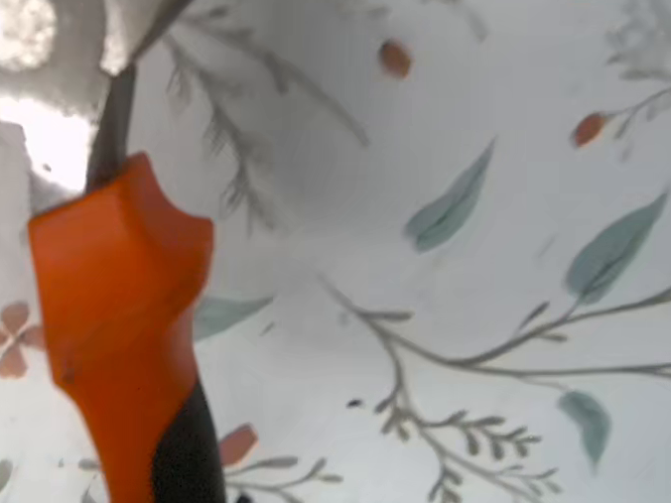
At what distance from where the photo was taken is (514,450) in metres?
0.187

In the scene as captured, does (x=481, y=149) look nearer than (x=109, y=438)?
No

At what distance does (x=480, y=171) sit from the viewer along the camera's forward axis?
0.504ft

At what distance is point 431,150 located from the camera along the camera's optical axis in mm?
147

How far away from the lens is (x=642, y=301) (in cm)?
18.6

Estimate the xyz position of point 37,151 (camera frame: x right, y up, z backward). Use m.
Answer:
(-0.030, 0.009, -0.061)

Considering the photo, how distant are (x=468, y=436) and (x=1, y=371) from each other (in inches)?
4.40

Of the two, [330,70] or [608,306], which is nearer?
[330,70]

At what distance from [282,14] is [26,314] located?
0.073 metres

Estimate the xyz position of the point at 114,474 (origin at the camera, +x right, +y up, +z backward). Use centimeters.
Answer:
(-2.3, -2.2, -6.9)

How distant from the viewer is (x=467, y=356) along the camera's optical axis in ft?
0.559

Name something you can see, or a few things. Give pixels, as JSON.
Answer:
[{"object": "orange pliers", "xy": [19, 25]}]

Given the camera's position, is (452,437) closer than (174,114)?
No

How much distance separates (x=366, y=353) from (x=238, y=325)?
0.032 metres

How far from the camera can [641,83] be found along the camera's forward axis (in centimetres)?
16.2

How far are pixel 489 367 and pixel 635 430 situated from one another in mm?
51

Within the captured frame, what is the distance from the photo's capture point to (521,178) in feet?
0.520

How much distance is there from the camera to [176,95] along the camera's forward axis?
0.393ft
